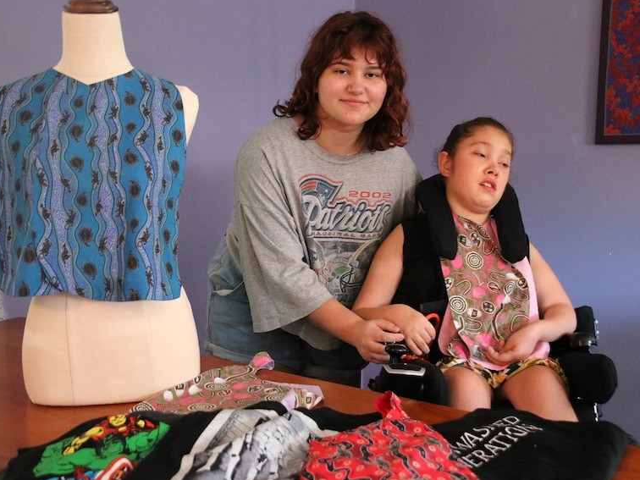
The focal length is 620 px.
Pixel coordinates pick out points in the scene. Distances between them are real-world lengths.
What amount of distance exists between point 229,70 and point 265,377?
4.34 feet

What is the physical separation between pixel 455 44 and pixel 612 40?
2.15ft

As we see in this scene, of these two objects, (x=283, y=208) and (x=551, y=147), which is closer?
(x=283, y=208)

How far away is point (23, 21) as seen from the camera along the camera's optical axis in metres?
1.64

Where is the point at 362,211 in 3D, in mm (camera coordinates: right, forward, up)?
(109, 1579, 74)

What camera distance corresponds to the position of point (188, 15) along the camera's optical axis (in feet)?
6.76

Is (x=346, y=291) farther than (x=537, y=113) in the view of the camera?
No

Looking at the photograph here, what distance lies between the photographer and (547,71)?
2.51m

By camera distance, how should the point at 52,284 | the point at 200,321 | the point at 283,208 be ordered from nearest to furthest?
the point at 52,284
the point at 283,208
the point at 200,321

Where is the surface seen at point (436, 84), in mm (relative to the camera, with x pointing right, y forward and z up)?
(528, 2799, 706)

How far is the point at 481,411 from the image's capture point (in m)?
1.03

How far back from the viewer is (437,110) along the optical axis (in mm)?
2815

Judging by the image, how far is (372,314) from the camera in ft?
4.81

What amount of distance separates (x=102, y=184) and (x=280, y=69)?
1.54m

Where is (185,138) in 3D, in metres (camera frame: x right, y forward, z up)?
(-0.24, 1.13, 0.18)

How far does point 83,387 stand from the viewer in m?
1.08

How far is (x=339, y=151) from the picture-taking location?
1.59 meters

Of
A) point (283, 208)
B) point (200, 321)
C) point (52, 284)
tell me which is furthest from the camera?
point (200, 321)

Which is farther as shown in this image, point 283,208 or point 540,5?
point 540,5

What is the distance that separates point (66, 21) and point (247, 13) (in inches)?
51.4

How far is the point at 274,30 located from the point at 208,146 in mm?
582

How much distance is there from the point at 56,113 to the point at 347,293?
2.69 ft

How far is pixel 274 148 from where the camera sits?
4.98 ft
